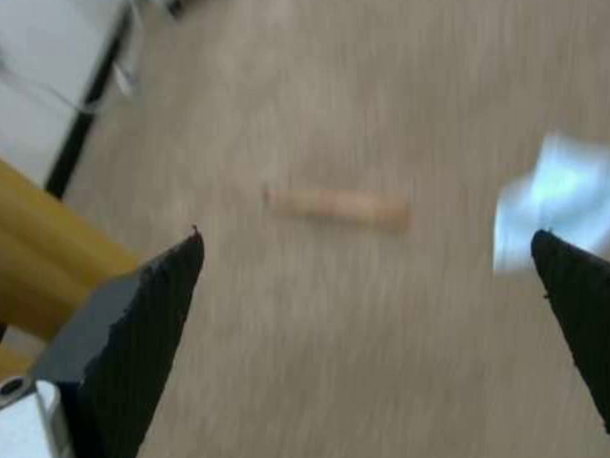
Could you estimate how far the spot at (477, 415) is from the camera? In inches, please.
Roughly 11.8 inches.

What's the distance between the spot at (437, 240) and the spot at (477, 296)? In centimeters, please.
Somewhere around 5.9 centimeters.

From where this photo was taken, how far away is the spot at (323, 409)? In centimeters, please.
Maybe 38.7 centimeters.

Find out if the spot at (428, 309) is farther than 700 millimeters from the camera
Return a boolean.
false

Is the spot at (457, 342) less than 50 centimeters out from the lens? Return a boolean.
true

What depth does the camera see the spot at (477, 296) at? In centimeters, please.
Looks like 33.2 centimeters.

